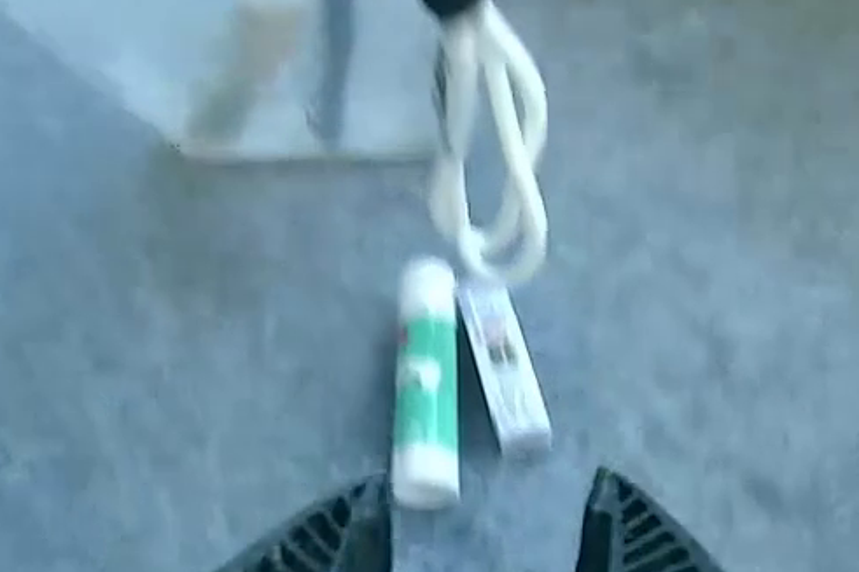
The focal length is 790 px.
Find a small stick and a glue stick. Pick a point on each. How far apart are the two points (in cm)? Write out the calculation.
Small stick: at (502, 371), depth ~ 23.9 cm
Glue stick: at (427, 380), depth ~ 23.6 cm
Difference across the image ~ 2.3 cm
Depth difference = 23.9 - 23.6 = 0.3 cm
Straight-line distance = sqrt(difference across the image**2 + depth difference**2) = sqrt(2.3**2 + 0.3**2) = 2.3 cm
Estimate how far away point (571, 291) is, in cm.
26.9
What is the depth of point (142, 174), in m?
0.323
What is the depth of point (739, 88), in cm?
31.4
